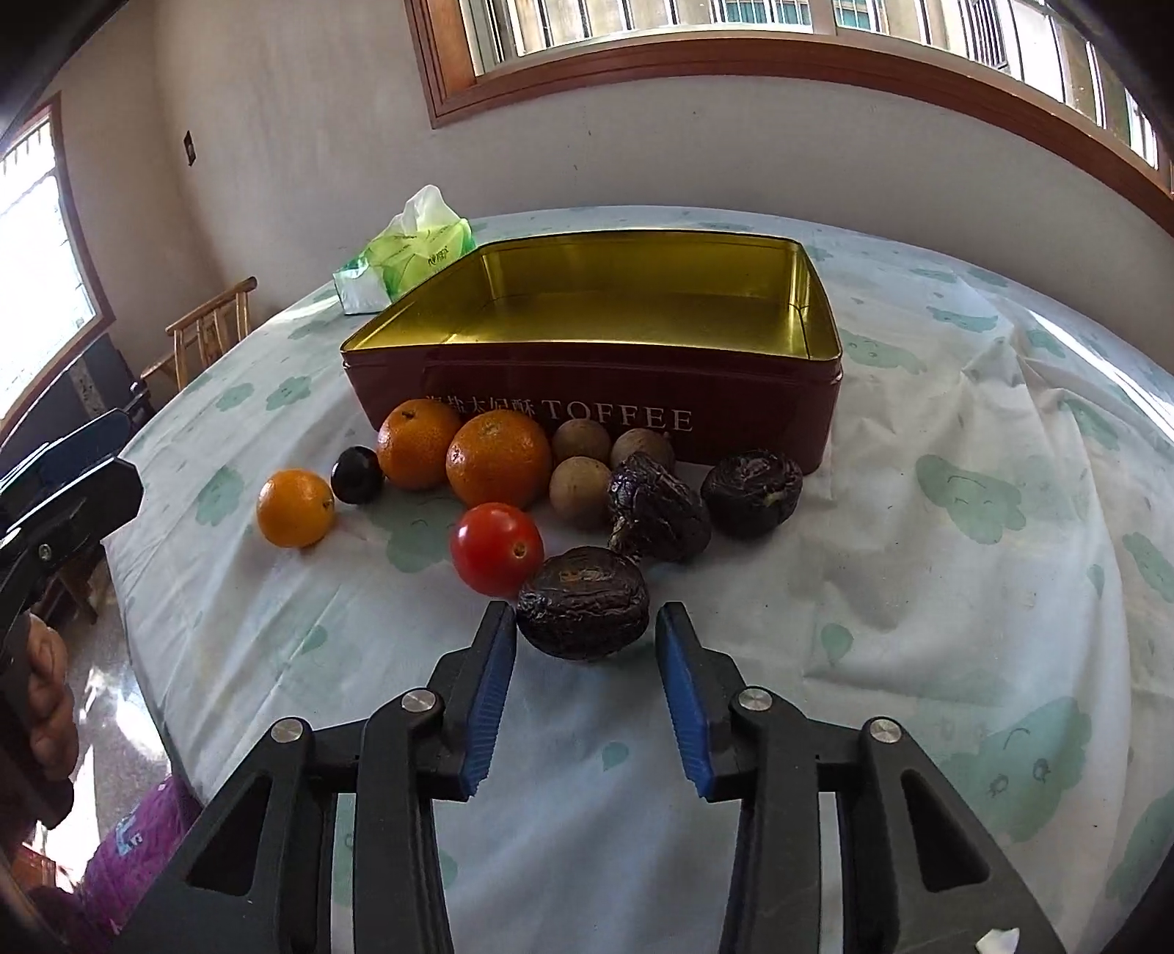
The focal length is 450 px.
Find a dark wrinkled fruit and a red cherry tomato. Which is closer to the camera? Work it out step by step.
Dark wrinkled fruit: pixel (585, 604), depth ~ 11.1 cm
Red cherry tomato: pixel (495, 544), depth ~ 13.3 cm
Compare the depths: 11.1 < 13.3
Closer to the camera: dark wrinkled fruit
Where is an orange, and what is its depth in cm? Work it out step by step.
Pixel: (499, 459)
Opposite edges: (447, 457), (551, 459)
Apparent span = sqrt((551 - 447)**2 + (459 - 457)**2) = 104 px
Physical span ~ 3.9 cm
Distance from the camera = focal length * physical span / apparent span = 450 * 3.9 / 104 = 16.9 cm
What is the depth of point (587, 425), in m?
0.170
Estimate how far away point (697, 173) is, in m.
0.559
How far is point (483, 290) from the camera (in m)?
0.321
